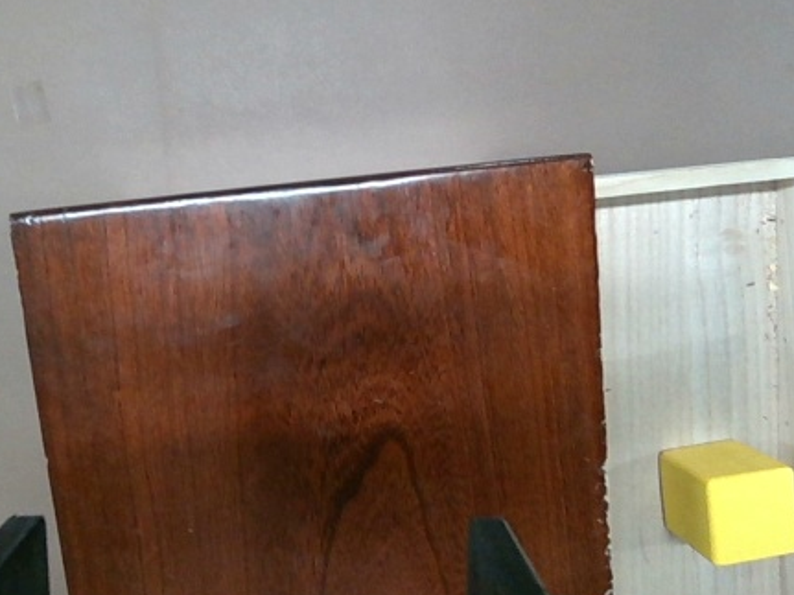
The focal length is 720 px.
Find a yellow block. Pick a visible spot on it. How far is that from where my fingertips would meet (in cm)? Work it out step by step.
Where the fingertips would meet: at (259, 543), depth ≈ 16.4 cm
Yellow block: at (730, 503), depth ≈ 37.7 cm
Ahead = object depth - fingertip depth = 37.7 - 16.4 = 21.3 cm
Right of the fingertips ≈ 23.7 cm
Down from the fingertips ≈ 6.1 cm
Straight-line distance = sqrt(ahead^2 + right^2 + down^2) = sqrt(21.3^2 + 23.7^2 + 6.1^2) = 32.4 cm
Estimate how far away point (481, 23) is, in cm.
50.6
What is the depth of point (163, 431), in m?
0.325
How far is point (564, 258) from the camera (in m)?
0.315
